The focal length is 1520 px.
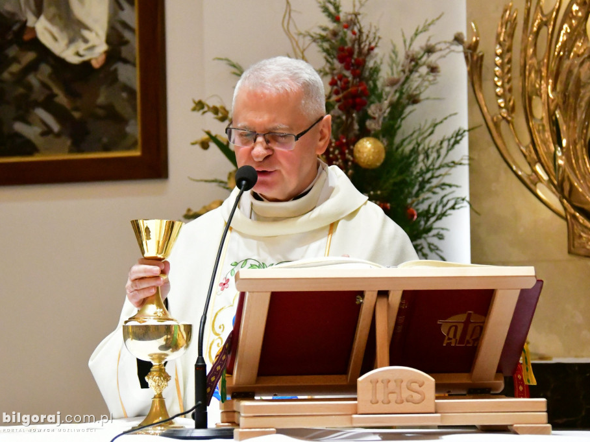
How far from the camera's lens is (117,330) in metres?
4.55

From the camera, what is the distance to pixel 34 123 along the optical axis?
8.99 m

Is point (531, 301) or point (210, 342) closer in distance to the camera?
point (531, 301)

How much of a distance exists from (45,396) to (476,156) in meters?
2.87

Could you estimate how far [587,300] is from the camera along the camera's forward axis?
7.35 meters

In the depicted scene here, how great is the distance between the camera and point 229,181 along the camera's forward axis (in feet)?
25.5

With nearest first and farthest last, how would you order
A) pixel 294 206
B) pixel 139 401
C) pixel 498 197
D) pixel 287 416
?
pixel 287 416 < pixel 139 401 < pixel 294 206 < pixel 498 197

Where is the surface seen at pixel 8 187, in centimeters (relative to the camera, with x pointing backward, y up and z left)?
(-898, 20, 170)

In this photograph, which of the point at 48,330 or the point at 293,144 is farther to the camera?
the point at 48,330

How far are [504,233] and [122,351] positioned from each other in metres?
3.36

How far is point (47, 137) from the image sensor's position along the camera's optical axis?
896 centimetres

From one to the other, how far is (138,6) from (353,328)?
5771mm

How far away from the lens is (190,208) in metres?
8.49

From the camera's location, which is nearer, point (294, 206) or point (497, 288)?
point (497, 288)

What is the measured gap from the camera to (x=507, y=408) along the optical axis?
9.41ft

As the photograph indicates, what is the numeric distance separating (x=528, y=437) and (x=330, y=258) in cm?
83

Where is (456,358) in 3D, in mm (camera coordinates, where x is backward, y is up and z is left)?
(-3330, -301, -354)

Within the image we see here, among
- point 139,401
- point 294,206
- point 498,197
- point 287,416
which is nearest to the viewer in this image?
point 287,416

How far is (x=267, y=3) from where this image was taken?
28.0 ft

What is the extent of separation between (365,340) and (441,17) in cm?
507

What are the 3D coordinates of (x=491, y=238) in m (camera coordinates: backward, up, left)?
(-7.58, -0.09, -0.98)

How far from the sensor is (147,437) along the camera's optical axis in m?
3.02

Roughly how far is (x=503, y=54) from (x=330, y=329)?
15.1 ft
